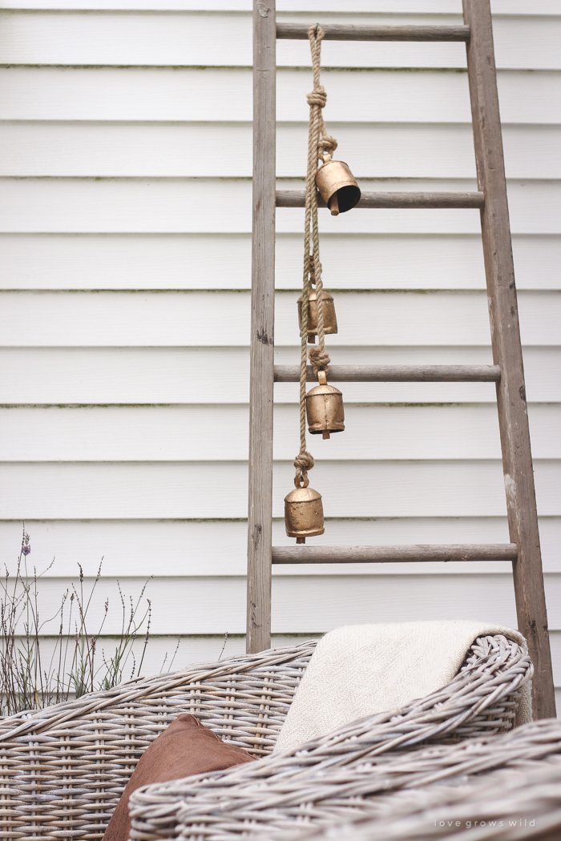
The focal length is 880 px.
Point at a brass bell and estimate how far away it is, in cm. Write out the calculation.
Position in the image: (324, 408)
Edges: (321, 371), (327, 437)
Size in the image = √((327 - 321)² + (437 - 371)²) = 66 px
Physical size ≈ 11.8 cm
Depth = focal length · physical size / size in the image = 880 · 11.8 / 66 = 157.3 cm
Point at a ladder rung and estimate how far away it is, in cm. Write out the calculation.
Position in the image: (395, 553)
Edges: (272, 555), (516, 552)
Size in the image = √((516 - 272)² + (555 - 552)²) = 244 px
Physical size ≈ 44.1 cm
Depth = focal length · physical size / size in the image = 880 · 44.1 / 244 = 159.0 cm
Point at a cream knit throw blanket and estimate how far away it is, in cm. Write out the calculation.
Position in the image: (380, 673)
Edges: (292, 703), (516, 633)
Size in the image = √((516 - 292)² + (703 - 633)²) = 235 px
Physical size ≈ 34.2 cm
Depth = focal length · physical size / size in the image = 880 · 34.2 / 235 = 128.1 cm
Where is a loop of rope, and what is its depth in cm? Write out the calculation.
Position in the image: (311, 261)
Edges: (304, 486), (318, 26)
Size in the image = √((318 - 304)² + (486 - 26)²) = 460 px
Physical size ≈ 84.9 cm
Depth = focal length · physical size / size in the image = 880 · 84.9 / 460 = 162.4 cm
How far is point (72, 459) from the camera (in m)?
1.983
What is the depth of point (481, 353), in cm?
203.2
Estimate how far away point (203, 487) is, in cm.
199.1
